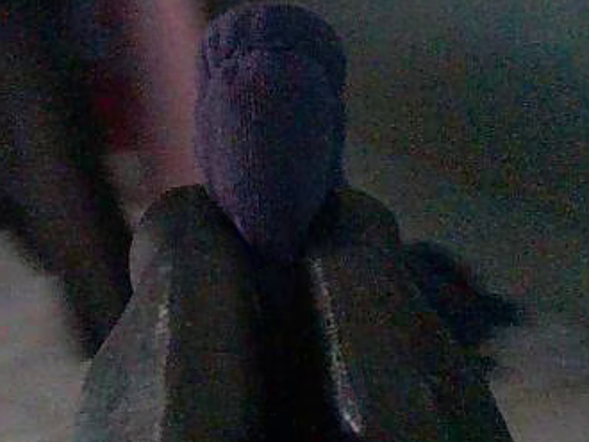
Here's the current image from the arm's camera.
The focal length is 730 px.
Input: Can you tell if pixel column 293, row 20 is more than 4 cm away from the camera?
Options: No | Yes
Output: Yes
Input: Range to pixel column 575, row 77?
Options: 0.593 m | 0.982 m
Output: 0.593 m
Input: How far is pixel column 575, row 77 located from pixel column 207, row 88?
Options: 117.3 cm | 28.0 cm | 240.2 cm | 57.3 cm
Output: 57.3 cm
